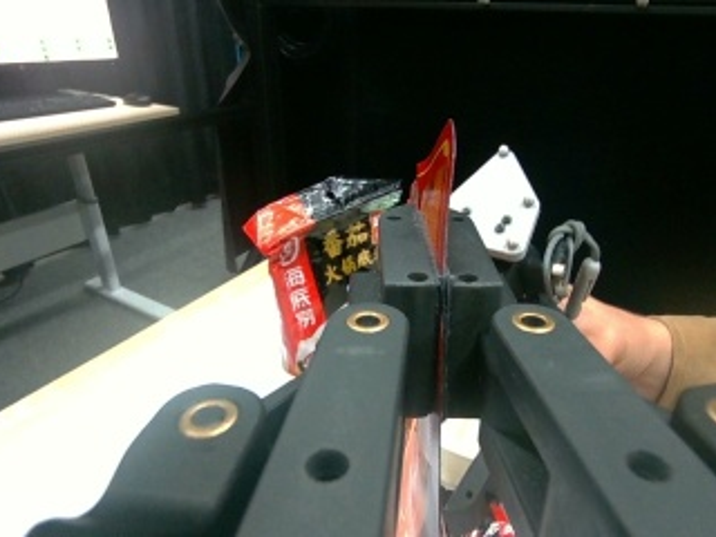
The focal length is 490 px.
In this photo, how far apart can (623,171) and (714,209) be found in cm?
19.6

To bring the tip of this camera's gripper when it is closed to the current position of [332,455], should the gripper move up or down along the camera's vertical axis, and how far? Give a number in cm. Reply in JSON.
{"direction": "down", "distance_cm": 2.5}

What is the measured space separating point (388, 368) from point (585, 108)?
1.144 m

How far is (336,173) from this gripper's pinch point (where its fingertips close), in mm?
1421

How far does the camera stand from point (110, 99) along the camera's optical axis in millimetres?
1549

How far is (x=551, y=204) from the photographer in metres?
1.151

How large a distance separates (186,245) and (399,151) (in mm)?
1345

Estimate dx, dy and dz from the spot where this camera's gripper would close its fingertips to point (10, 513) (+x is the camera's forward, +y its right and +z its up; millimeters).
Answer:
(279, -277, -192)

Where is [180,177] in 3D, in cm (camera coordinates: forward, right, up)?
(259.8, -92.4, 47.3)

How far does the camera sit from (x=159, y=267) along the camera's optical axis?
2118 millimetres

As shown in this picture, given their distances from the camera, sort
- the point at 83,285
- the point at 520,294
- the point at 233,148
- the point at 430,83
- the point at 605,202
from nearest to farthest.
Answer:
the point at 520,294
the point at 605,202
the point at 430,83
the point at 233,148
the point at 83,285

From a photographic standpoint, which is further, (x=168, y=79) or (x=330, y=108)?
(x=168, y=79)

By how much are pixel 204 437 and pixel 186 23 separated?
2715 millimetres

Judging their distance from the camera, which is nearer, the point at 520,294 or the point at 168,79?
the point at 520,294

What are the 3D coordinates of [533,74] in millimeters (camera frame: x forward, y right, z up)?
(1070, 397, 437)

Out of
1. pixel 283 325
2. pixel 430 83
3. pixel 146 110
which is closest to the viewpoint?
pixel 283 325

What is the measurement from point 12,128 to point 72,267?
1075mm

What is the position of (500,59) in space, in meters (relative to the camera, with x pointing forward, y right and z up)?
(1.102, 0.329, 0.484)

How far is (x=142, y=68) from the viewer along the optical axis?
7.377 ft

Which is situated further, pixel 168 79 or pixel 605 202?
pixel 168 79

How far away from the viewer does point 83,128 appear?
1.207 meters

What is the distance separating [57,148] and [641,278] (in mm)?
1366

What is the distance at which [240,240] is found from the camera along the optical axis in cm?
170.1

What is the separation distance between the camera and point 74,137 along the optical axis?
3.784ft

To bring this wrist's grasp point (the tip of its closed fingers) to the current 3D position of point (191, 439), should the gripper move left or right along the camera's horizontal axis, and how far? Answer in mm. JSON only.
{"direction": "left", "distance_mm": 31}

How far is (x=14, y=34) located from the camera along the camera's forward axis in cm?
147.3

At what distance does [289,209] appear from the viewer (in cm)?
39.9
